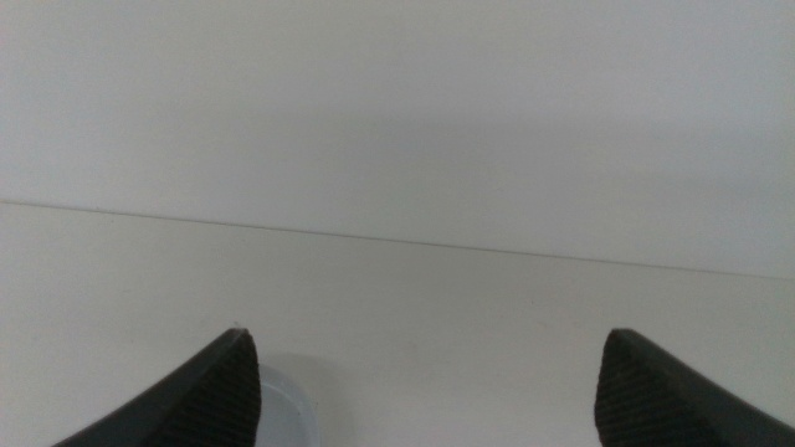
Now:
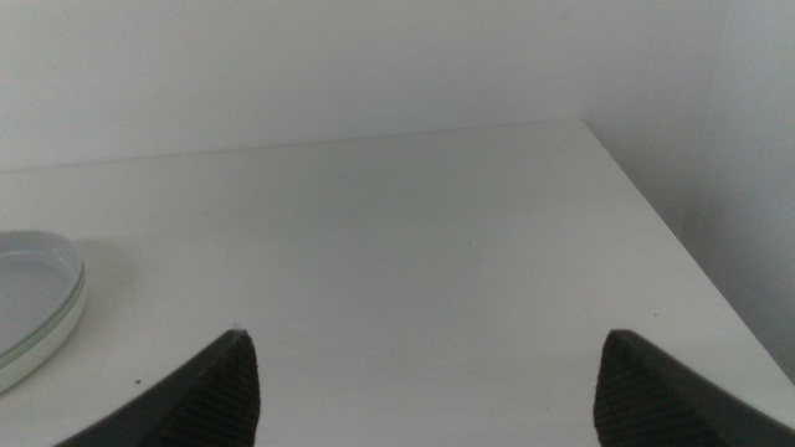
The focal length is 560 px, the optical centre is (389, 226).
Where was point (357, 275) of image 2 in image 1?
out of view
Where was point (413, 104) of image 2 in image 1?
[626, 243]
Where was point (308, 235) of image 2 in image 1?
[510, 412]
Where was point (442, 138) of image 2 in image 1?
[650, 278]
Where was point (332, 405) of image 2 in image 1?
out of view
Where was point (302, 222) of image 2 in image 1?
[503, 389]
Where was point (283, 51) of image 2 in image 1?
[503, 184]
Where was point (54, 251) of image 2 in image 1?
[289, 384]
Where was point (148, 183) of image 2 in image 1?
[356, 282]
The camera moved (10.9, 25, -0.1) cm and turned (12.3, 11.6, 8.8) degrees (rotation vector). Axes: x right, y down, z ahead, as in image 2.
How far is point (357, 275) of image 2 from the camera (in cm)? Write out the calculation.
In image 1: out of view, so can't triangulate
Depth by eye ≈ 41.5 cm
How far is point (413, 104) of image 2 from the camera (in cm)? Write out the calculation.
In image 1: (626, 243)
Lens distortion: small
Without the rotation = (626, 243) rotated by (-12.3, -11.6, -8.8) degrees = (514, 334)
Disparity in y = 334 - 104 = 230 px
Pixels from centre = 334 - 226 = 108 px
Depth = (focal length * move down - pixels from centre * move ahead) / disparity = (560 * 25 - 108 * (-0.1)) / 230 = (14000 - (-10.8)) / 230 = 14010.8 / 230 = 60.9 cm
